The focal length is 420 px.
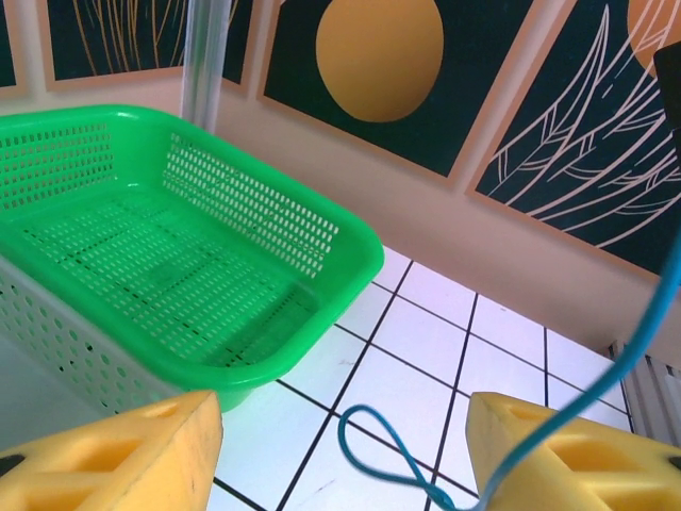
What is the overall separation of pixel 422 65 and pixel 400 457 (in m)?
0.462

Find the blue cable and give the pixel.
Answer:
(388, 452)

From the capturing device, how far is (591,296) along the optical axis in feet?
1.919

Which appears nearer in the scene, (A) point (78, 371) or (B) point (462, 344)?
(A) point (78, 371)

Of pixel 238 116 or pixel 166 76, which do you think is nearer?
pixel 166 76

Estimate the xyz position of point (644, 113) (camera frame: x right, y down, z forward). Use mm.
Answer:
(348, -164, 473)

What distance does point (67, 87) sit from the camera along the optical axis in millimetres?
481

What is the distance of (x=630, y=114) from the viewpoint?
0.479 metres

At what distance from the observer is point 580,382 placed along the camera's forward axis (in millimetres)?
501

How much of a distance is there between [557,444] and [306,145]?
0.627 m

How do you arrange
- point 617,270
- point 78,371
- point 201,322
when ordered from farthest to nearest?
point 617,270 > point 201,322 > point 78,371

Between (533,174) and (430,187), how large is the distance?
0.137 m

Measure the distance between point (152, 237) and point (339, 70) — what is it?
339mm

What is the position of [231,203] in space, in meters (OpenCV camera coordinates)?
(-0.127, -0.064, 0.500)

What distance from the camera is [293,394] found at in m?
0.372

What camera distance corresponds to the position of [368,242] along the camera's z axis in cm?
42.4

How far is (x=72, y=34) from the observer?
1.505 ft

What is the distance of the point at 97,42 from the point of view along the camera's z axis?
0.488 metres
